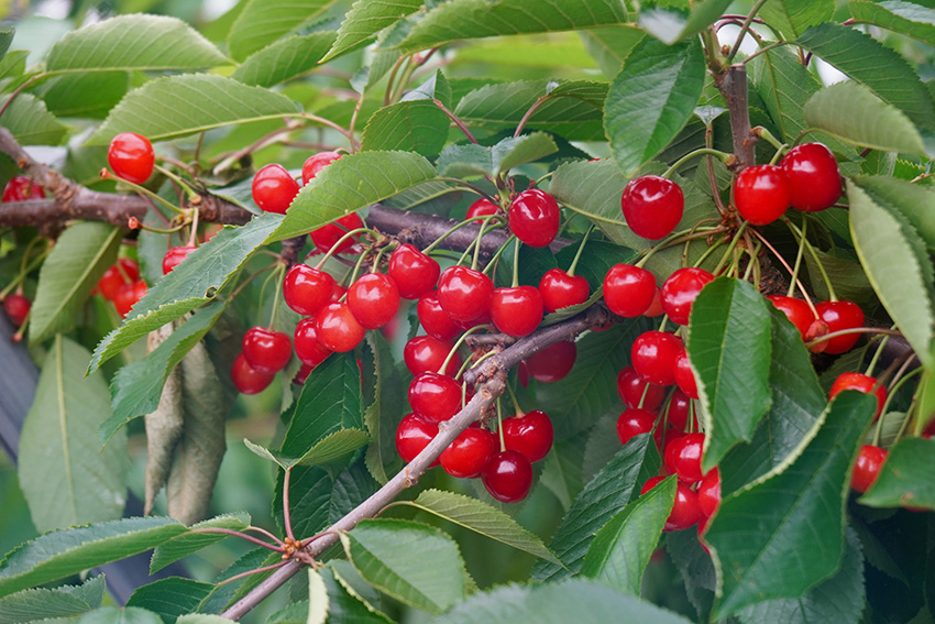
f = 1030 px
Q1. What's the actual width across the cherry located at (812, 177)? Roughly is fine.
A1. Close to 23 mm.

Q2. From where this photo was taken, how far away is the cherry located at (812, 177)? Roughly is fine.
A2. It's 351 mm away.

